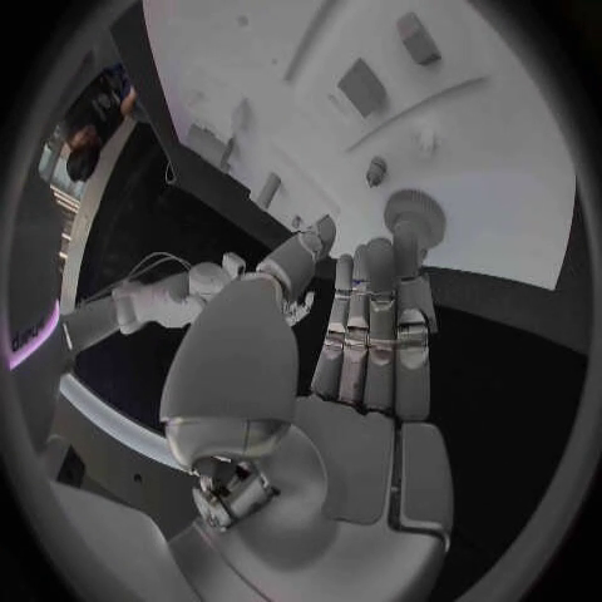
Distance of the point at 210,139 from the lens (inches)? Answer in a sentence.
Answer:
The camera's distance to the point at 210,139 comes out to 6.3 in.
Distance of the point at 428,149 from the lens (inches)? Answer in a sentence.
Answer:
The camera's distance to the point at 428,149 comes out to 2.8 in.
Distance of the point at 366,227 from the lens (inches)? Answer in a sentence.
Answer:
The camera's distance to the point at 366,227 comes out to 8.6 in.
